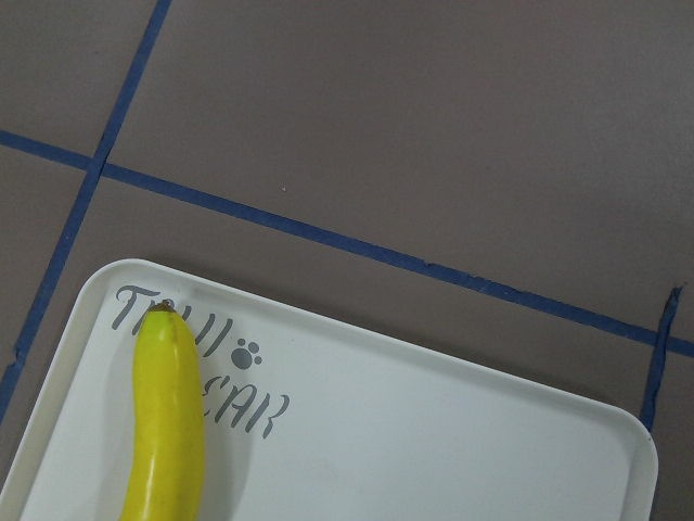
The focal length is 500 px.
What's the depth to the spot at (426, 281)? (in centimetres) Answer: 33.8 centimetres
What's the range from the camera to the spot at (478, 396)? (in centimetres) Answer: 32.6 centimetres
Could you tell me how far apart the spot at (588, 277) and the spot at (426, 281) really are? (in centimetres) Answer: 11.0 centimetres
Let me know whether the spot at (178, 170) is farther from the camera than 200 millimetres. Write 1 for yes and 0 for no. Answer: 1
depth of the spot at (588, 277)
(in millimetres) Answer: 341 millimetres
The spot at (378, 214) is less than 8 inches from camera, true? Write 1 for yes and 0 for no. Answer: 0
